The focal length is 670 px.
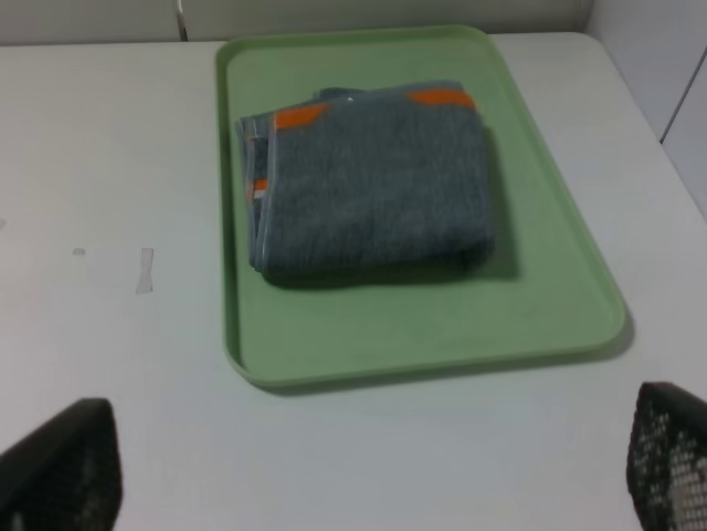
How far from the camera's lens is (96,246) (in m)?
0.470

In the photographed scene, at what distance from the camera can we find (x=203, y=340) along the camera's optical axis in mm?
425

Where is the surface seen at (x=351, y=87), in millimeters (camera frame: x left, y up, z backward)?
(4, 154, -581)

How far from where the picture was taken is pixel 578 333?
43.1 centimetres

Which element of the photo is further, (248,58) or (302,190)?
(248,58)

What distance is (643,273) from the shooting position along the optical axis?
1.525 feet

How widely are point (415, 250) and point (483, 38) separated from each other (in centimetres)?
27.6

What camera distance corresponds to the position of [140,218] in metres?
0.487

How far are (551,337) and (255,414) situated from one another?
190mm

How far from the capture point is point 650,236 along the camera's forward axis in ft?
1.596

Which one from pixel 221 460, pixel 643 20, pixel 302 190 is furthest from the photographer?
pixel 643 20

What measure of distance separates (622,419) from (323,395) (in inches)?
6.95

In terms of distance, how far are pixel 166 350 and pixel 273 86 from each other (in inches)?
10.37

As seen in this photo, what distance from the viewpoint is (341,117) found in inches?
19.40

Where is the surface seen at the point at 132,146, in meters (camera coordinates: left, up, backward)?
(0.176, 0.094, -0.532)

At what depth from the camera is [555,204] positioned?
19.77 inches

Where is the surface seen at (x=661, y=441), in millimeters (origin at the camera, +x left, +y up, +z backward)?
(-52, -30, -116)

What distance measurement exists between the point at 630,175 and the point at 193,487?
0.388m

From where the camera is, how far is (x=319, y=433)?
0.388 meters

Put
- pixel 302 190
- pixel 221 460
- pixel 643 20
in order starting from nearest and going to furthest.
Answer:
1. pixel 221 460
2. pixel 302 190
3. pixel 643 20

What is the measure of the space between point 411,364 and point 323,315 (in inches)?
2.58

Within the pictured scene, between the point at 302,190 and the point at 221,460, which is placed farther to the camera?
the point at 302,190
